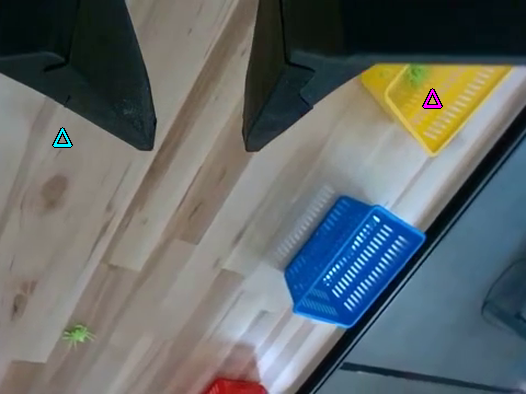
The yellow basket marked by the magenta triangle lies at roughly 40.0cm from the camera.
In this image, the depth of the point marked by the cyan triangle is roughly 27.1cm.
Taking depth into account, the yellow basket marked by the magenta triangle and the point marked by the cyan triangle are 37.1cm apart.
